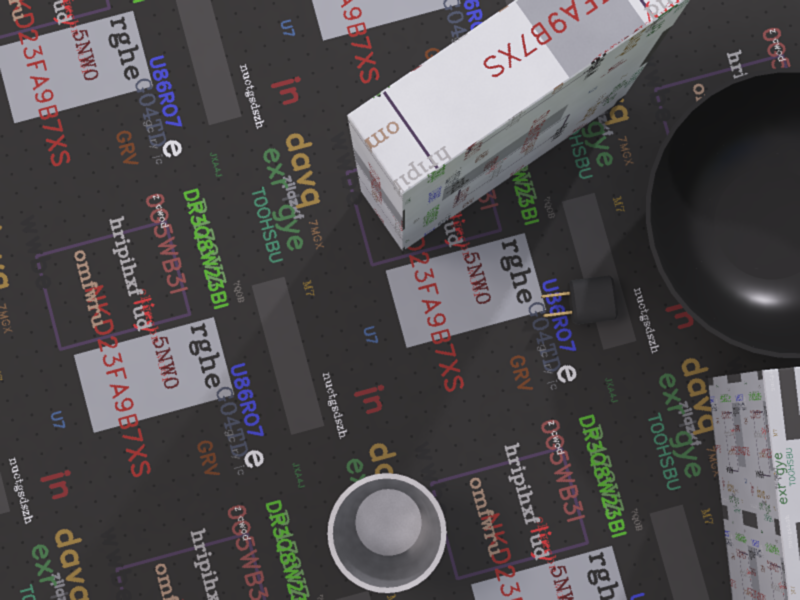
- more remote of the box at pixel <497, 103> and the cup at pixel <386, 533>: the cup
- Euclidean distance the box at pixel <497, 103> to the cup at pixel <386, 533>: 363 mm
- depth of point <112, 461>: 1088 mm
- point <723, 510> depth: 1081 mm
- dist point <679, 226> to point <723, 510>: 190 mm
